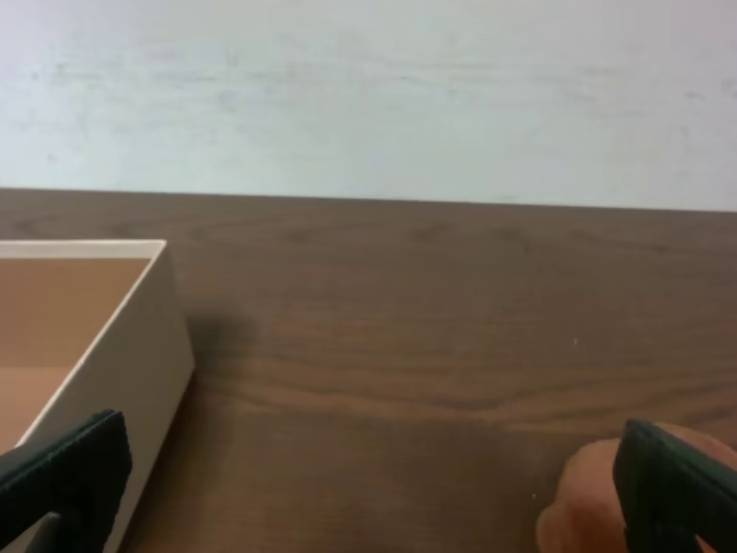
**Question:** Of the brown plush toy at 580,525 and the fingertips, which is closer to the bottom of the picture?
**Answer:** The brown plush toy at 580,525 is closer to the bottom edge than the fingertips.

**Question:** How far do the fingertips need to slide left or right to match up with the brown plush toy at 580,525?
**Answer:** 9.1 cm right or so.

